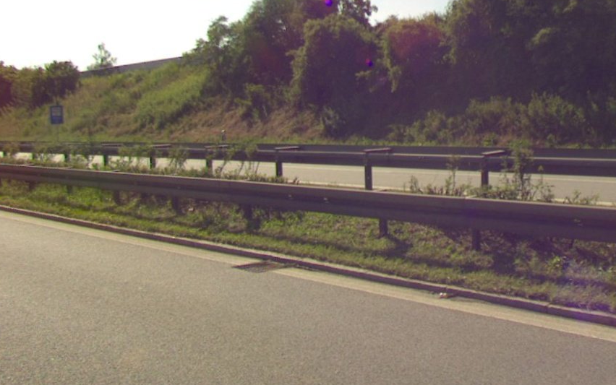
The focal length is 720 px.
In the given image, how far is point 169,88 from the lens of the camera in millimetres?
56213

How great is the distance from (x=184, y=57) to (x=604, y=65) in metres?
32.0

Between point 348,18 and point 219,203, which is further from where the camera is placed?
point 348,18

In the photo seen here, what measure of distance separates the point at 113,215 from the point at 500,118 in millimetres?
18500

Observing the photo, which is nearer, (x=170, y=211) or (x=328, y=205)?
(x=328, y=205)

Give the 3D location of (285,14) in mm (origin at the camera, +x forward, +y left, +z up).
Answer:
(45131, 1378, 10925)

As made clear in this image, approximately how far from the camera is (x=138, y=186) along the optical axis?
12.0m

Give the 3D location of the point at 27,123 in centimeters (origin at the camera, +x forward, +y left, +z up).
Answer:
(7279, 2631, 659)

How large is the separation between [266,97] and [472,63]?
1586cm

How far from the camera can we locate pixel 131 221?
1183 centimetres

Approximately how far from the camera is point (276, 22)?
147 feet

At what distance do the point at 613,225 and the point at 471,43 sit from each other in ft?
85.1

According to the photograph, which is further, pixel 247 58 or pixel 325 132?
pixel 247 58

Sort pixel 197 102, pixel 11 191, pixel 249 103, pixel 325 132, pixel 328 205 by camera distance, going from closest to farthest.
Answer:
pixel 328 205 → pixel 11 191 → pixel 325 132 → pixel 249 103 → pixel 197 102

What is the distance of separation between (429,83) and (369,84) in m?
4.88

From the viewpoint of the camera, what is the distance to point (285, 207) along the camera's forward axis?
9.17m

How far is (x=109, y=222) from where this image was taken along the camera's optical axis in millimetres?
11911

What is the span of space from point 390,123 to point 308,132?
209 inches

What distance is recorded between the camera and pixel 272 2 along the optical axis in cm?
4616

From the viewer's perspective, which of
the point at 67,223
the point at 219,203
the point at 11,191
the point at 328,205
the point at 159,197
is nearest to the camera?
the point at 328,205

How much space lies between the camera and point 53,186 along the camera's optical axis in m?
14.5

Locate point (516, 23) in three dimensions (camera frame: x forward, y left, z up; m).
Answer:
(27.95, -8.44, 6.64)

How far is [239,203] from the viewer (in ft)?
32.2
